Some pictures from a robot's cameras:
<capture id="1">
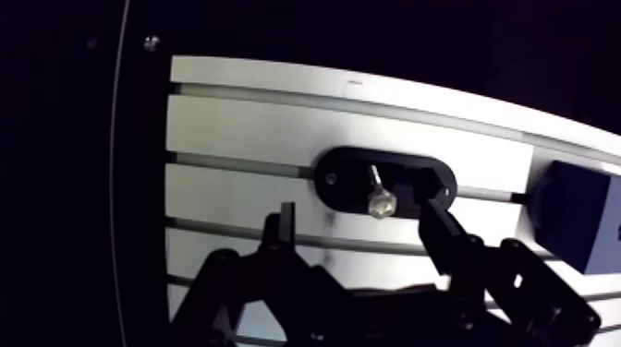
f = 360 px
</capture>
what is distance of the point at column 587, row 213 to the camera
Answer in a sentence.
The depth is 194 mm.
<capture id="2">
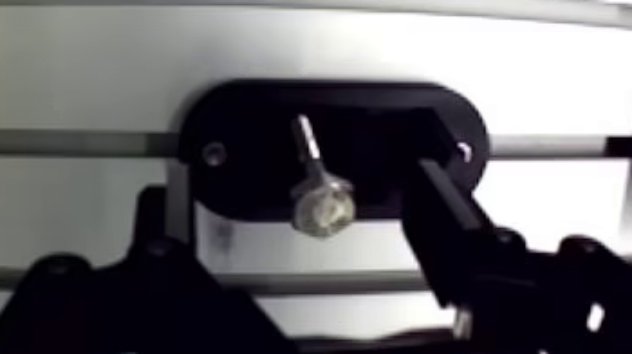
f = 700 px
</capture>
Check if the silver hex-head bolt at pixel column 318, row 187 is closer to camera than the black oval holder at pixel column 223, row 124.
yes
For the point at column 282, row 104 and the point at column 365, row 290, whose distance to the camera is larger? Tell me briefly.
Probably the point at column 365, row 290.
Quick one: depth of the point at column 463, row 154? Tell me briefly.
Estimated at 228 mm.
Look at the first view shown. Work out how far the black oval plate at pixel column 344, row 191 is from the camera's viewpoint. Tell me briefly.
About 235 mm.
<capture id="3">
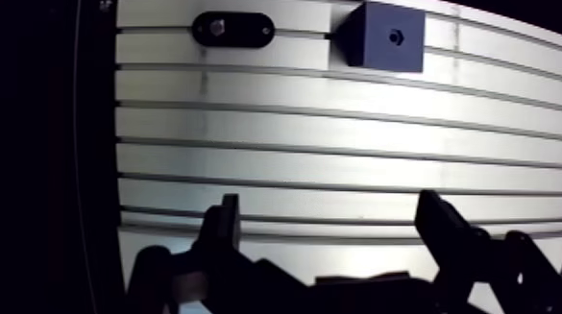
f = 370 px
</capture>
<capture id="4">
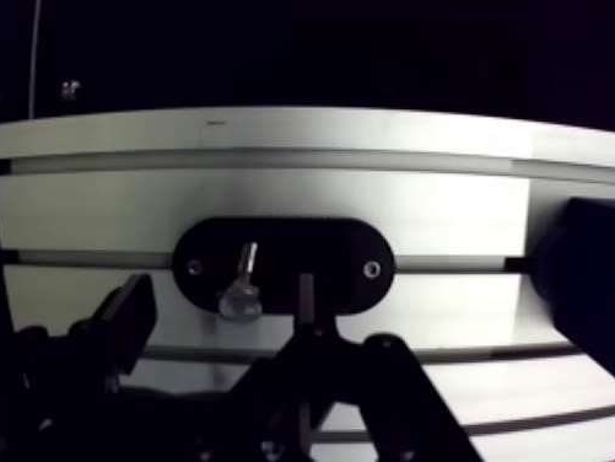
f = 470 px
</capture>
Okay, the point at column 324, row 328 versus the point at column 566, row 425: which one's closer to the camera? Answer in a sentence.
Pretty sure it's the point at column 324, row 328.
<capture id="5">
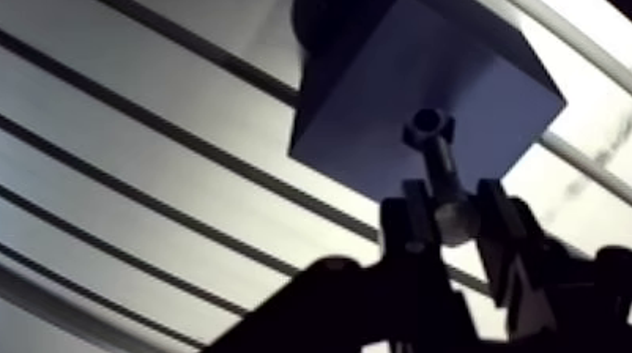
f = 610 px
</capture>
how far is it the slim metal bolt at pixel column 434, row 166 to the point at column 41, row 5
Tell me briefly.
approx 206 mm
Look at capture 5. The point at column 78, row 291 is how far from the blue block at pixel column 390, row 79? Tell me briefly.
About 281 mm.
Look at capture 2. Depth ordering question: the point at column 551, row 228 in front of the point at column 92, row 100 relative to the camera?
no
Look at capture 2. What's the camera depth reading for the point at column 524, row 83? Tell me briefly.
Looks like 239 mm.
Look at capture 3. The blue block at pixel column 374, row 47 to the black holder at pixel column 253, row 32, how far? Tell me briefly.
~150 mm
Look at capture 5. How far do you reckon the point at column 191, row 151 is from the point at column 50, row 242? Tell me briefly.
Roughly 126 mm.
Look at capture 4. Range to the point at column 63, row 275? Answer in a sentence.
It's about 226 mm away.
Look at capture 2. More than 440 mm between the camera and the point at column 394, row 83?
no
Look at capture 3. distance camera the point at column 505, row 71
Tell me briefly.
Roughly 472 mm from the viewpoint.
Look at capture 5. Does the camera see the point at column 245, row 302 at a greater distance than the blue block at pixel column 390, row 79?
yes
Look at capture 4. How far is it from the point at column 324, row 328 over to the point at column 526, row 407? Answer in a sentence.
I'd say 181 mm.
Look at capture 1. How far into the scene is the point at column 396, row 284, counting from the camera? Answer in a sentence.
That's 264 mm.
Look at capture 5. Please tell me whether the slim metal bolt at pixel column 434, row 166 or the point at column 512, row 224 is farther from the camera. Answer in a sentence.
The more distant is the slim metal bolt at pixel column 434, row 166.
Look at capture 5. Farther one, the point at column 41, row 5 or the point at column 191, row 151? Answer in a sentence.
My answer is the point at column 191, row 151.
